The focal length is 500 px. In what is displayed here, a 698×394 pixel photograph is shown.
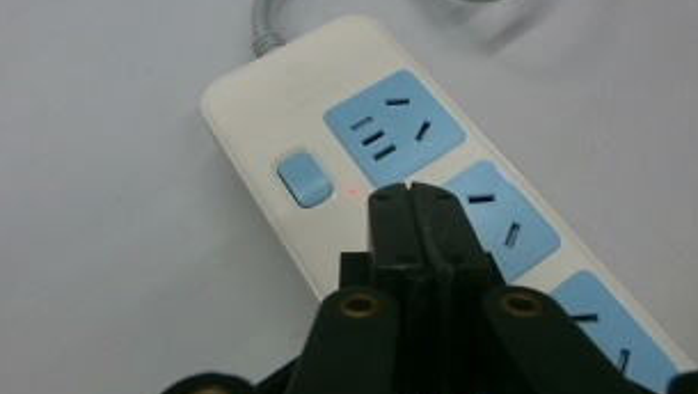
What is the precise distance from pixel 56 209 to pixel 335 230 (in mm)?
109

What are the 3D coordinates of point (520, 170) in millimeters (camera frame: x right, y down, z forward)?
(64, -10, 181)

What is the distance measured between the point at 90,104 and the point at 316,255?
0.411 ft

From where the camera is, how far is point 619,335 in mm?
126

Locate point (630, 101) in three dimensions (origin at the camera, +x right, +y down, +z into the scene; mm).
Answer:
(113, -38, 193)

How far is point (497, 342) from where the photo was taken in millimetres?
65

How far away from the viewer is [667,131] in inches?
7.32

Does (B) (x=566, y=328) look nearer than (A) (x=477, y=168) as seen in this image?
Yes

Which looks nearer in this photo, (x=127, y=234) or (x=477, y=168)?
(x=477, y=168)

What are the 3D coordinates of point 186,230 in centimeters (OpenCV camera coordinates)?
(-5.7, 1.2, 17.6)

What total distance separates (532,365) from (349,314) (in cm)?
2.5

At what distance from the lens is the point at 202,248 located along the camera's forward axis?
0.569ft

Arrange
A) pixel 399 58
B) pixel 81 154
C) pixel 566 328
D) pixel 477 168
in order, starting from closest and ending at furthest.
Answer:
pixel 566 328
pixel 477 168
pixel 399 58
pixel 81 154

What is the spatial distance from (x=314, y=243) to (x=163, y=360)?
6.3 cm

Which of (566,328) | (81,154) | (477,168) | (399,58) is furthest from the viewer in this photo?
(81,154)

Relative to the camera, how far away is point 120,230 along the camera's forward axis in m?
0.18

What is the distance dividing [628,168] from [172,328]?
0.17m

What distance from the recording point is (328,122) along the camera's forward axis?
0.521ft

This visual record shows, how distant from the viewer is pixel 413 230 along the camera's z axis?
90 mm

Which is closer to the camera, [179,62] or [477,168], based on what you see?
[477,168]

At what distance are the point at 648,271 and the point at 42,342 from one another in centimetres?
20.0

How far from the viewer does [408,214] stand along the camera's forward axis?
9.6 centimetres

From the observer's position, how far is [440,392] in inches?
3.10
